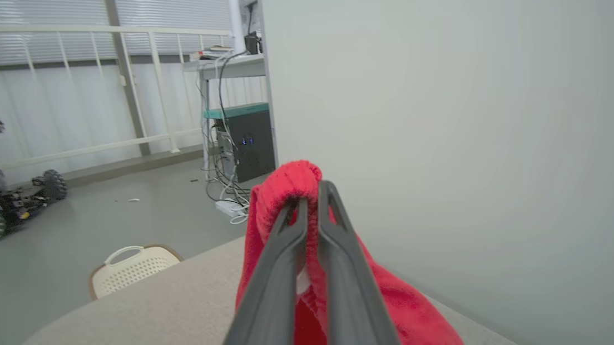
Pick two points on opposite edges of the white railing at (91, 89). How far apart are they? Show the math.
True span ≈ 69.6 cm
Edge pixels: (91, 26), (91, 153)
Apparent span = 153 - 26 = 127 px
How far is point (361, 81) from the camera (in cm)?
62.9
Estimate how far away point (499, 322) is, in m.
0.530
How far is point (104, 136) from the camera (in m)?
1.596
